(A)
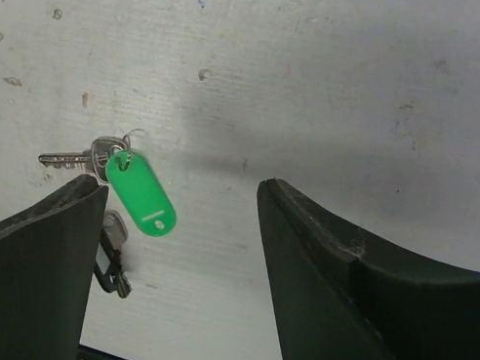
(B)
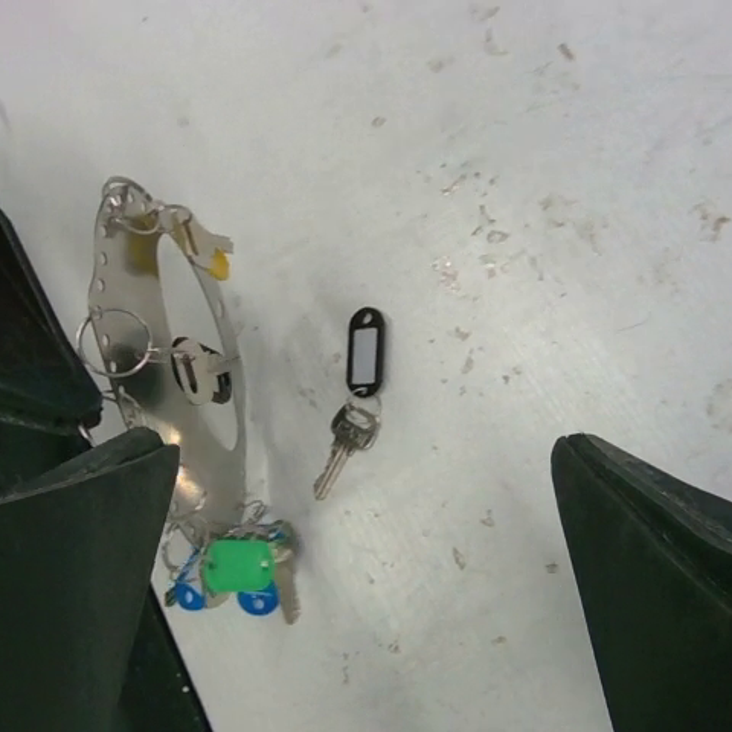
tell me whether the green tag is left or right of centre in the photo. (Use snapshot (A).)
Left
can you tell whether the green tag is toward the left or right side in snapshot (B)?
Left
